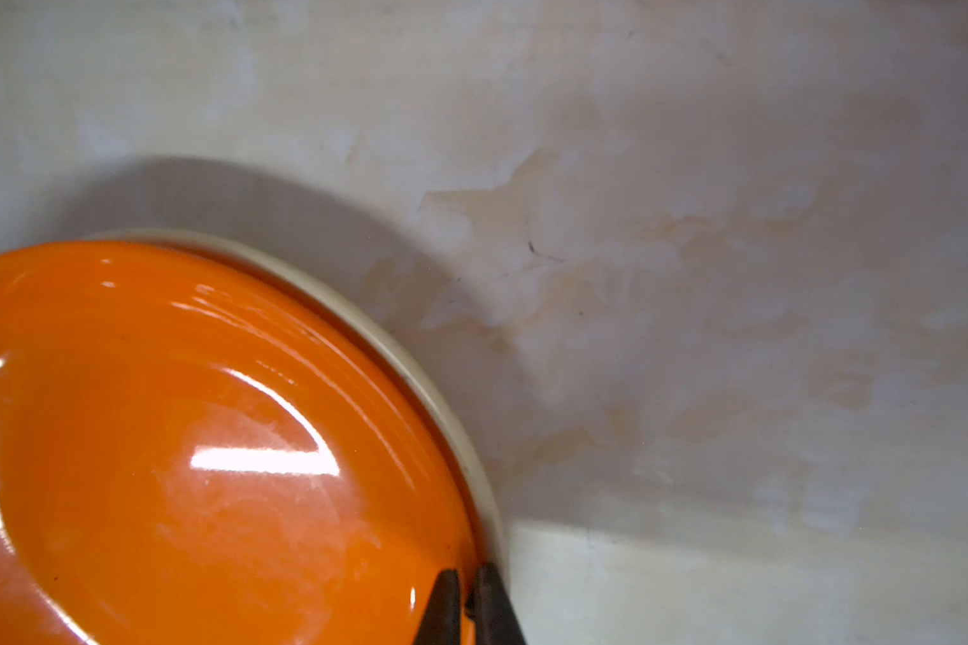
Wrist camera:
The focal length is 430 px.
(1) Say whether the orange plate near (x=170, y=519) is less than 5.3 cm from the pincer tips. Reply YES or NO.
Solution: NO.
